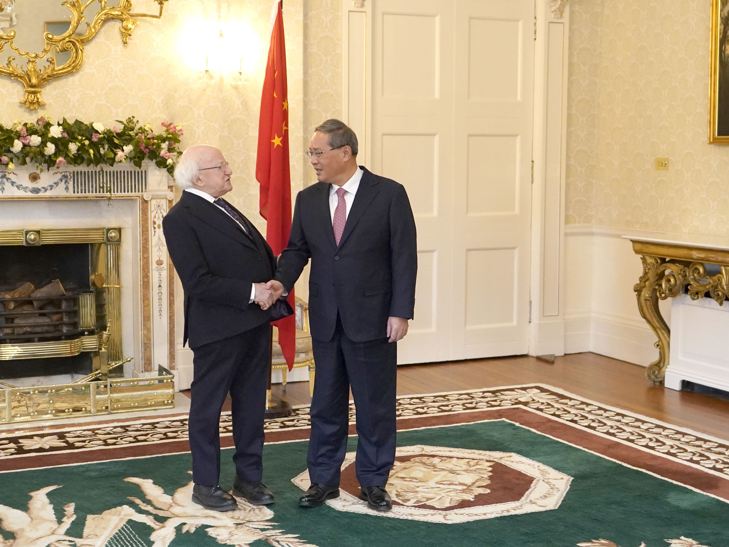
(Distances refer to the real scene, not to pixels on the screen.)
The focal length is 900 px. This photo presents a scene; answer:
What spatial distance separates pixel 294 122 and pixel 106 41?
128 centimetres

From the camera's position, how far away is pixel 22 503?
12.0 ft

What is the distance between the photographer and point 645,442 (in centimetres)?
468

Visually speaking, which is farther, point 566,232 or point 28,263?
point 566,232

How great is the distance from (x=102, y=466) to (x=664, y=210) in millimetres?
4386

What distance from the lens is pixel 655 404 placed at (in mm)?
5528

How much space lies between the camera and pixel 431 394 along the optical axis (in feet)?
18.7

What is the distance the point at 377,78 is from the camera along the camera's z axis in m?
6.34

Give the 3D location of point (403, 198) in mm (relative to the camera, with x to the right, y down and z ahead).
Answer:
(158, -300, 3615)

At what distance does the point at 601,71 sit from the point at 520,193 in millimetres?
1192

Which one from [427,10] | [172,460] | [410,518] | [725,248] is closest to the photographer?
[410,518]

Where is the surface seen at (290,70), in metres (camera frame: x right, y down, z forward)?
(-0.49, -1.34, 5.94)

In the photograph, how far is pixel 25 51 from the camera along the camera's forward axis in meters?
5.36

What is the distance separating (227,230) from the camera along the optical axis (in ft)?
11.5

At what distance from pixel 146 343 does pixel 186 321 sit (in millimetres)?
2284

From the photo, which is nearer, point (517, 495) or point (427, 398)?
point (517, 495)

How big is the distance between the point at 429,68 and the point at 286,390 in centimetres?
253

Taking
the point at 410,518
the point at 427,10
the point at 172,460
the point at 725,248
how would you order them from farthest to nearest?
the point at 427,10 → the point at 725,248 → the point at 172,460 → the point at 410,518

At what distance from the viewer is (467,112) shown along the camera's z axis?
21.9 ft

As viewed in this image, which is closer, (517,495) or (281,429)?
(517,495)

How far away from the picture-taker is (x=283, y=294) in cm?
365

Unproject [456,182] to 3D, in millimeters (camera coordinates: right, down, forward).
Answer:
(682, -679, 6686)

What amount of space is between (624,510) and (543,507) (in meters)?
0.33
